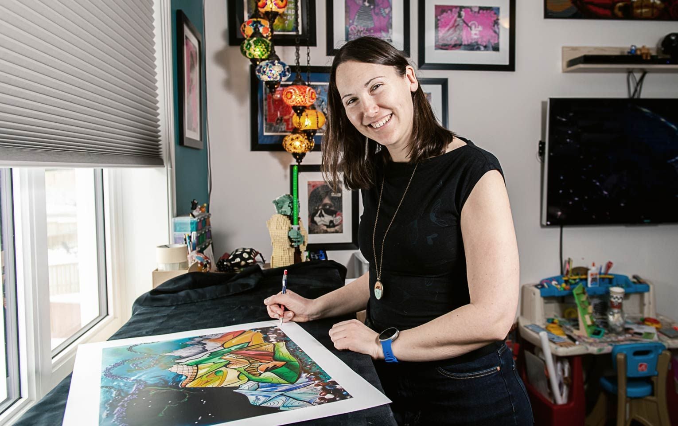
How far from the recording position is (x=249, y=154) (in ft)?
8.45

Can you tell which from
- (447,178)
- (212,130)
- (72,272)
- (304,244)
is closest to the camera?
(447,178)

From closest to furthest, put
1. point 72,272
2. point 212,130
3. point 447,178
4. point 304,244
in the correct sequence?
point 447,178 < point 72,272 < point 304,244 < point 212,130

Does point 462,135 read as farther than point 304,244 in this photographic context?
Yes

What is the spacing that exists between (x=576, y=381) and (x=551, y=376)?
16 cm

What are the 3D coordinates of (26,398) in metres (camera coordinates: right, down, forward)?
(-0.71, 0.42, 1.17)

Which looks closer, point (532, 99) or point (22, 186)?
point (22, 186)

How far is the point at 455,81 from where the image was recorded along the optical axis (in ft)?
8.71

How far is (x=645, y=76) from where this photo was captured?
2799 millimetres

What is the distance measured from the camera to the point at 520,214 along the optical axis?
277 cm

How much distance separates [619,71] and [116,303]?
270cm

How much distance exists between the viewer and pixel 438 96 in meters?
2.64

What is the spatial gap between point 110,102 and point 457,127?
181 centimetres

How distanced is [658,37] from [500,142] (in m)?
1.05

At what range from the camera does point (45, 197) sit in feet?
4.05

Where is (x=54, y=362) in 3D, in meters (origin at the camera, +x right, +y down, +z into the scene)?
(-0.71, 0.37, 1.28)

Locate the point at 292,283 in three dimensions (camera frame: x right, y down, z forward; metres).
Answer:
(-0.13, 0.20, 1.47)

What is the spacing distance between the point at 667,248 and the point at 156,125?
275cm

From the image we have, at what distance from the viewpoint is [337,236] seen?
2.64 meters

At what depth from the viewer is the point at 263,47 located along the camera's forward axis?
2.07 metres

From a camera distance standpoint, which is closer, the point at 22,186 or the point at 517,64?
the point at 22,186

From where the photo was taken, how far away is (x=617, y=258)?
2852 mm

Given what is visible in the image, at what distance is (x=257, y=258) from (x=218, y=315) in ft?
4.11
